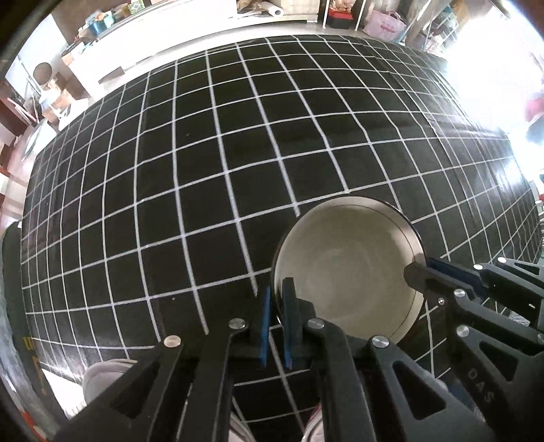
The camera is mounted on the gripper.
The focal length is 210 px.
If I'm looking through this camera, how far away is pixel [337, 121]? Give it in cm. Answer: Around 18 cm.
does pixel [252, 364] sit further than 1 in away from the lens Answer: Yep.
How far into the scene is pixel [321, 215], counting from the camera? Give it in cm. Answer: Around 12 cm.
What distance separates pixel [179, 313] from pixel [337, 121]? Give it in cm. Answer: Around 22 cm.
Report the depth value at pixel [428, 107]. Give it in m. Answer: Around 0.20 m.
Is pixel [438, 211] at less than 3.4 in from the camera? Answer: Nope.
